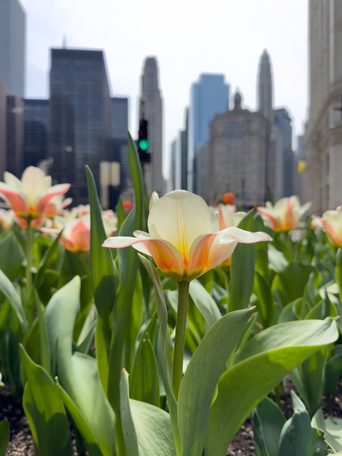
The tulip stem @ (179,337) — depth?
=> about 14.3 inches
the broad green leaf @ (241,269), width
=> about 0.8 inches
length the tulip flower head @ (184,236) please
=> about 4.1 inches
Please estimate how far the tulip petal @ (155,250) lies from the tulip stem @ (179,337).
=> about 2.4 inches
